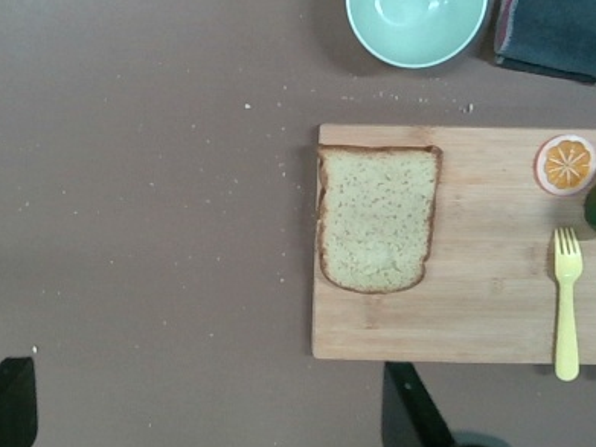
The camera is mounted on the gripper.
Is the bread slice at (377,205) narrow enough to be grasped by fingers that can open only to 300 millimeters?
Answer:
Yes
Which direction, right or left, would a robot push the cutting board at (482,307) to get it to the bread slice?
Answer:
left
